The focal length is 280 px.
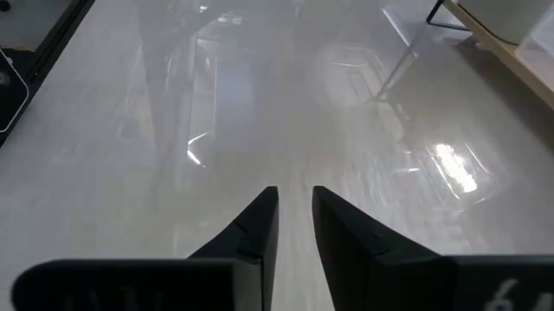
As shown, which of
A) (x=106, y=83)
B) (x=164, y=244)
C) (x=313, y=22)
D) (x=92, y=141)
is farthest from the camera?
(x=313, y=22)

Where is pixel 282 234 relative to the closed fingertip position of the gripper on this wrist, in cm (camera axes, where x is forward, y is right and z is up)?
(7.7, -0.6, -3.3)

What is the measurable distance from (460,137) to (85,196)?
33.8cm

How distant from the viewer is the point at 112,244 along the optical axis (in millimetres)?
160

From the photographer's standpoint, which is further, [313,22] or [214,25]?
[313,22]

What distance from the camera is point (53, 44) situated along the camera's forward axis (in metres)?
0.253

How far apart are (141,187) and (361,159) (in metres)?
0.174

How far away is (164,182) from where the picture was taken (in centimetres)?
19.1

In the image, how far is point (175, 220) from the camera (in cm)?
17.7

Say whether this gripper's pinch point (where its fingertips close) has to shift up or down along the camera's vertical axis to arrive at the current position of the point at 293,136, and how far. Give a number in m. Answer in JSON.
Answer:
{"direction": "up", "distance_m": 0.036}

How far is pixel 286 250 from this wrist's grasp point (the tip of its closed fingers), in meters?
0.083

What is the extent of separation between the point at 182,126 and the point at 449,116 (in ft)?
0.940

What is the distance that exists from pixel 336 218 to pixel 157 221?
0.436 ft

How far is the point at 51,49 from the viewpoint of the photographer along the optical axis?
248 millimetres

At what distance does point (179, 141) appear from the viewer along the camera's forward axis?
0.708 ft

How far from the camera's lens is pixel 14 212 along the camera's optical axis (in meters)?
0.160

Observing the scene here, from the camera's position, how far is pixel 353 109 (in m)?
0.286

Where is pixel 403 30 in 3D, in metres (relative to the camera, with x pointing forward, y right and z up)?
(0.442, 0.202, 0.199)

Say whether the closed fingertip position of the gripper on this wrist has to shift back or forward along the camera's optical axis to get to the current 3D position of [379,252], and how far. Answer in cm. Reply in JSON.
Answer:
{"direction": "back", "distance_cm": 4.9}

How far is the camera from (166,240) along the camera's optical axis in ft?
0.553

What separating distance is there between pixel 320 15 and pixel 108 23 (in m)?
0.279

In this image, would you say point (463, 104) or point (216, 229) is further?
point (463, 104)

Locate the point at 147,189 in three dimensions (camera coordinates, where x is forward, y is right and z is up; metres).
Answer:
(0.186, -0.085, -0.022)

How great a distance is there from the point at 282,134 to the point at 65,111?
0.168 metres

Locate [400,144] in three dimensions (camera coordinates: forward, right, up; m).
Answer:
(0.267, 0.118, 0.011)

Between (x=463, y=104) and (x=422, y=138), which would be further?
(x=463, y=104)

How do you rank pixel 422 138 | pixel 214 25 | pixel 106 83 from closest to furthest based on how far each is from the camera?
pixel 106 83
pixel 422 138
pixel 214 25
